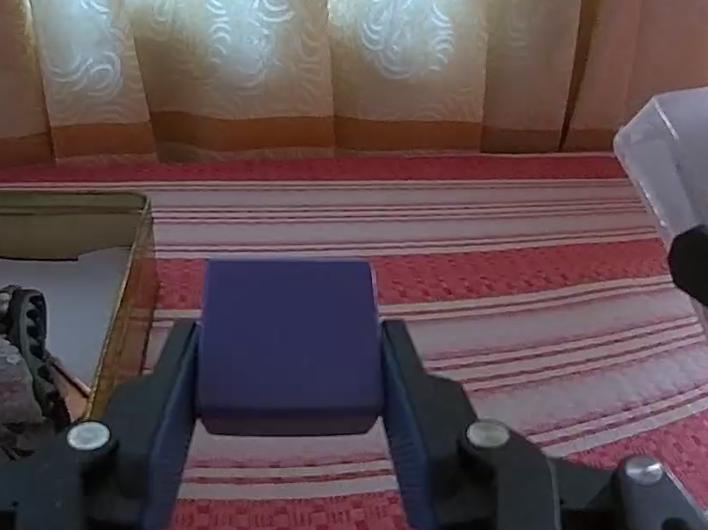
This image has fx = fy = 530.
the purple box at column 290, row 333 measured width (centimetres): 3.7
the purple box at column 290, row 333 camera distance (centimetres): 10.7
